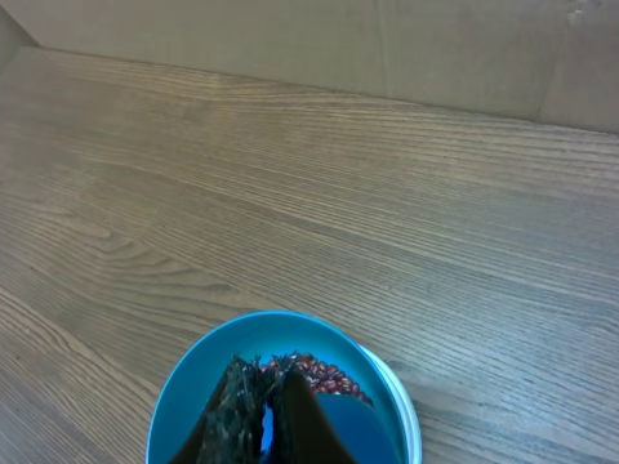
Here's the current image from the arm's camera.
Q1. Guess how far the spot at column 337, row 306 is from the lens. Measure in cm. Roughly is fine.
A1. ~38 centimetres.

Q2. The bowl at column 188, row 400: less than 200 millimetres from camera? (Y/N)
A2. N.

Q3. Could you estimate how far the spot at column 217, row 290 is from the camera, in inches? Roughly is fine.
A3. ~17 inches.

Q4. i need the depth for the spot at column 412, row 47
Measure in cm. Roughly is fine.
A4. ~39 centimetres.

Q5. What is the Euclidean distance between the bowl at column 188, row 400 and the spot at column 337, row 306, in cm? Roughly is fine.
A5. ~15 centimetres.

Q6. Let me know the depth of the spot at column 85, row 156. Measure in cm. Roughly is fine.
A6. ~56 centimetres.

